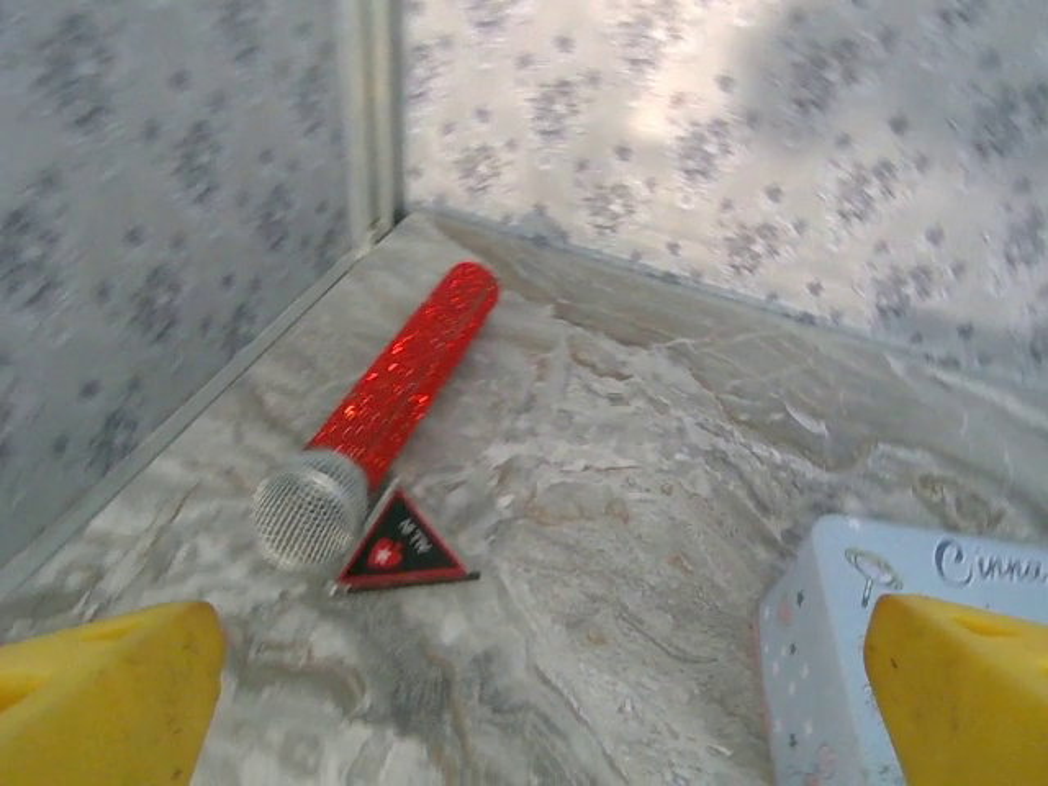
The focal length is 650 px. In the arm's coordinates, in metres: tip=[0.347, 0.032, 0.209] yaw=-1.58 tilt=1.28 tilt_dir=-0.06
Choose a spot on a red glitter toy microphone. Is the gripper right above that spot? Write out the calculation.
Red glitter toy microphone: pixel (400, 383)
Going straight down, the gripper lands: below the image
Gap right in the image ≈ -0.053 m
Gap up in the image ≈ 0.213 m
Image right, in the arm's axes = (cos(yaw), sin(yaw)) = (cos(-1.58), sin(-1.58)) = (-0.009, -1.000)
Image up, in the arm's axes = (-sin(yaw), cos(yaw)) = (1.000, -0.009)
Move = gap right × image right + gap up × image up = -0.053 × (-0.009, -1.000) + 0.213 × (1.000, -0.009) = (0.213, 0.051) m
New position = tip + move = (0.347, 0.032) + (0.213, 0.051) = (0.560, 0.083) m
Length of the move = √(0.213² + 0.051²) = 0.219 m
Lined up (within 0.02 m)? 0.219 ≥ 0.02, so no
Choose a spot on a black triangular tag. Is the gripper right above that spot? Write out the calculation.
Black triangular tag: pixel (398, 546)
Going straight down, the gripper lands: below the image
Gap right in the image ≈ -0.040 m
Gap up in the image ≈ 0.133 m
Image right, in the arm's axes = (cos(yaw), sin(yaw)) = (cos(-1.58), sin(-1.58)) = (-0.009, -1.000)
Image up, in the arm's axes = (-sin(yaw), cos(yaw)) = (1.000, -0.009)
Move = gap right × image right + gap up × image up = -0.040 × (-0.009, -1.000) + 0.133 × (1.000, -0.009) = (0.133, 0.039) m
New position = tip + move = (0.347, 0.032) + (0.133, 0.039) = (0.480, 0.071) m
Length of the move = √(0.133² + 0.039²) = 0.139 m
Lined up (within 0.02 m)? 0.139 ≥ 0.02, so no
